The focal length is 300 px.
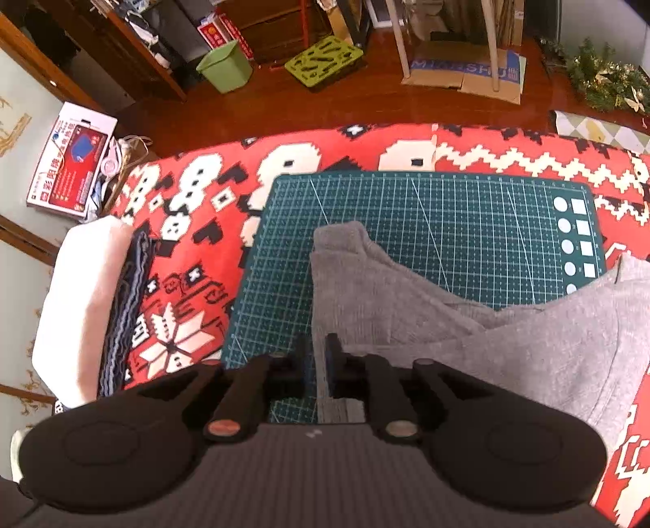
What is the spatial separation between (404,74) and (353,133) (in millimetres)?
1027

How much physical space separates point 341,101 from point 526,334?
116.2 centimetres

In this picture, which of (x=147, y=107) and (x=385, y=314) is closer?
(x=385, y=314)

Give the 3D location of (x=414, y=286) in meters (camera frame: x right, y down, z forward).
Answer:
(0.066, 0.013, 0.191)

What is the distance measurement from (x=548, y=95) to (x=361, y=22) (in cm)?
94.2

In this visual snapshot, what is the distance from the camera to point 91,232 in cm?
28.0

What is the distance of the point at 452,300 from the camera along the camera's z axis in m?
0.18

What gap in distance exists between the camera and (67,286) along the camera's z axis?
26.6cm

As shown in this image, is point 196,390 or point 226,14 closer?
point 196,390

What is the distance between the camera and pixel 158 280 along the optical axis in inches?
12.14

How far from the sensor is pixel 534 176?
198 millimetres

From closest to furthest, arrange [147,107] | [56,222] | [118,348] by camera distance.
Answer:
[118,348], [56,222], [147,107]

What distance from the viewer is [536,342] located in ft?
0.48

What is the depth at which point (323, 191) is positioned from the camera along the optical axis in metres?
0.27

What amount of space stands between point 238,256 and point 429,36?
4.769 feet

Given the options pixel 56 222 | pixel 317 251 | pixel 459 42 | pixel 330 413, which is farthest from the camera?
pixel 56 222

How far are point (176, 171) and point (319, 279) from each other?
0.30m

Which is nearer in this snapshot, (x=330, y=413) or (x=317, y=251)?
(x=330, y=413)

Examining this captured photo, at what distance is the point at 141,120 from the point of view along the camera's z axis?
1.89 metres

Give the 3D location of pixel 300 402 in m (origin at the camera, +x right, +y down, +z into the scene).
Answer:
(-0.010, 0.098, 0.202)

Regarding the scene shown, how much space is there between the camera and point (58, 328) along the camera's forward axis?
25.0 centimetres

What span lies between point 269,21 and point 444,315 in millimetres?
1655

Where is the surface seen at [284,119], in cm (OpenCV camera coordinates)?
(-12.5, -61.5, 116.5)
